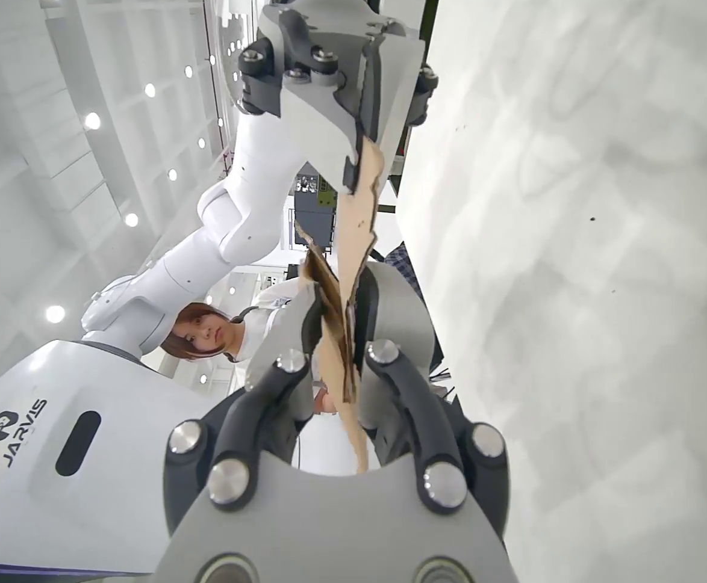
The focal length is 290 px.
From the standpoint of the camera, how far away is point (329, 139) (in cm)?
9.5

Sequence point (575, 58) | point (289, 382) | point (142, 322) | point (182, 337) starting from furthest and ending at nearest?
point (182, 337) → point (142, 322) → point (575, 58) → point (289, 382)

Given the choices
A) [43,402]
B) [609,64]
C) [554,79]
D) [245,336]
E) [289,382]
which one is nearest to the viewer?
[289,382]

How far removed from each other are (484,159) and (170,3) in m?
7.005

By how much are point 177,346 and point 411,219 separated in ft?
2.549

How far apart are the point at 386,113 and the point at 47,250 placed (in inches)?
201.02

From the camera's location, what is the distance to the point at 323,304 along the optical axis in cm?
12.4

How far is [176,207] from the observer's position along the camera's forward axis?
17.492 ft

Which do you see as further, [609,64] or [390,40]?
[609,64]

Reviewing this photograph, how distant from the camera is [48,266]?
3343 mm

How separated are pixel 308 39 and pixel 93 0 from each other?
5.715 meters

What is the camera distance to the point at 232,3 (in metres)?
4.805

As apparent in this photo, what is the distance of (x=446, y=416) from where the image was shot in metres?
0.072

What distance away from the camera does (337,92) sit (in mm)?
101

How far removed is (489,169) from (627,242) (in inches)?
6.82

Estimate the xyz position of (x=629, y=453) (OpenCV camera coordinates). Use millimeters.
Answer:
(159, 94, 154)

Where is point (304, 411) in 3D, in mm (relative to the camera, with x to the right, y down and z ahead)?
(-16, 37, 89)

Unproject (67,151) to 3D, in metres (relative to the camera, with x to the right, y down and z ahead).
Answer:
(-3.615, -1.765, 3.214)

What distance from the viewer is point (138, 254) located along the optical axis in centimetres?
463.1

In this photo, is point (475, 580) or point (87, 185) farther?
point (87, 185)

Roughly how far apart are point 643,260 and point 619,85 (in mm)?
109

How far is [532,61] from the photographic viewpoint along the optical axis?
22.6 cm

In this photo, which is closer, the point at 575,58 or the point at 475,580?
the point at 475,580
